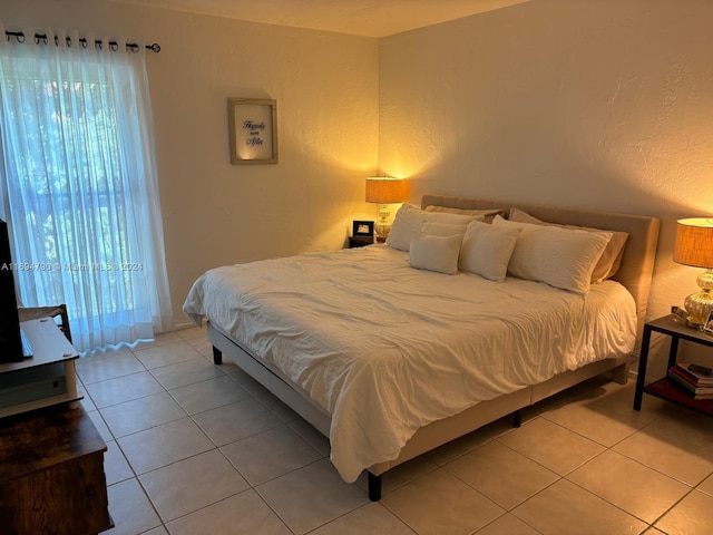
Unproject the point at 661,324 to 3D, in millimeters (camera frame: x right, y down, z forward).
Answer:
(1690, 318, 2885)

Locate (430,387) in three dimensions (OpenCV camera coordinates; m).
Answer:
(0.32, 0.52, 2.25)

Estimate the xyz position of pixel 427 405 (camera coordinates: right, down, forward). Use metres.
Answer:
(0.30, 0.59, 2.24)

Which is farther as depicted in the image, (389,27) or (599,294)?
(389,27)

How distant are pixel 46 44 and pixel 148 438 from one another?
2.62 meters

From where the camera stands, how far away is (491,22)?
3895mm

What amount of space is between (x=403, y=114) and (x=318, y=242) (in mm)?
1435

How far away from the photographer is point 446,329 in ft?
7.97

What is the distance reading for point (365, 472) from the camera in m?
2.42

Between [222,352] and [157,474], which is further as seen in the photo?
[222,352]

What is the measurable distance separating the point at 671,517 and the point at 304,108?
12.9 ft

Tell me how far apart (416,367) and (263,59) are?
3214 mm

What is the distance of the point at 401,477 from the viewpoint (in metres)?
2.41

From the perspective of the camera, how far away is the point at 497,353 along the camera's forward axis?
249cm

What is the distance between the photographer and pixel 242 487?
7.67ft

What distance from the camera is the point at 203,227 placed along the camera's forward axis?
4.29 m

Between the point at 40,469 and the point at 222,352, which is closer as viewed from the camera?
the point at 40,469

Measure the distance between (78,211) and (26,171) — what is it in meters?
0.39

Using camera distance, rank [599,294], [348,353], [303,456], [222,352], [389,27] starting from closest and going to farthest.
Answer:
1. [348,353]
2. [303,456]
3. [599,294]
4. [222,352]
5. [389,27]

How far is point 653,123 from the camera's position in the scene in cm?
309

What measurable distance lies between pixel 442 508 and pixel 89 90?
3.42m

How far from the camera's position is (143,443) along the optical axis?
2.70 meters

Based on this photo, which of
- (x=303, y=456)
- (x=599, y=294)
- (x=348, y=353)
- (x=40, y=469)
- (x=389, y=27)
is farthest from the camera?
(x=389, y=27)
